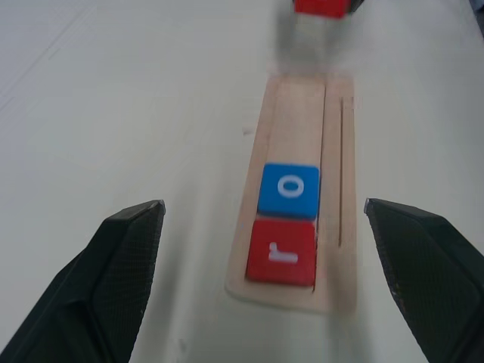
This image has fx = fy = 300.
Query: For a two-finger grasp, how wide is the long pale wooden tray? (in centimeters) Round it.
Result: 6 cm.
Query: Find the distance between the long pale wooden tray and the camera. (in centimeters) Round it.
Result: 19 cm.
